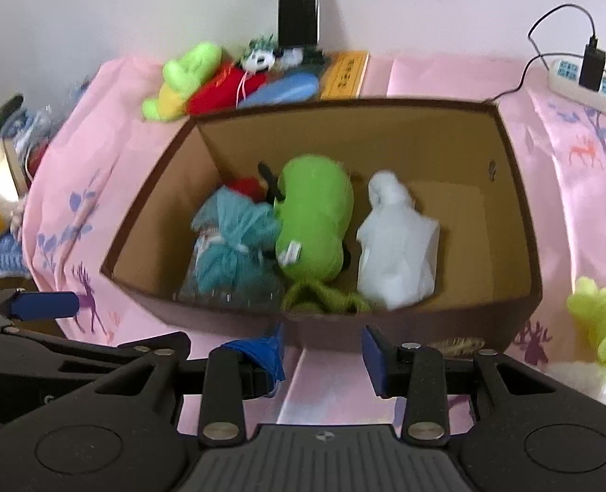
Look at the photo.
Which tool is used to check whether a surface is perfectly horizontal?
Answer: A spirit level.
How far off is the brown box seen at (521, 201) from whoever took this picture (cm)?
Answer: The camera depth at the brown box seen at (521, 201) is 20.5 cm.
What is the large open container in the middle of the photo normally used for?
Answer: It is normally used for holding, storing or carrying items.
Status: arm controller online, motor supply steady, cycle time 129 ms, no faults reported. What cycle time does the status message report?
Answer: The status message reports a cycle time of 129 ms.
Which is more close to camera, the pink tablecloth seen at (561, 183) or the spot at (106, 360)?
Answer: The pink tablecloth seen at (561, 183) and the spot at (106, 360) differ in depth, and the closer of them is the spot at (106, 360).
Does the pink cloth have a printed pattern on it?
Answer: Yes, the pink cloth has a printed pattern that includes deer.
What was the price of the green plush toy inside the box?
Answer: The photo cannot show that.
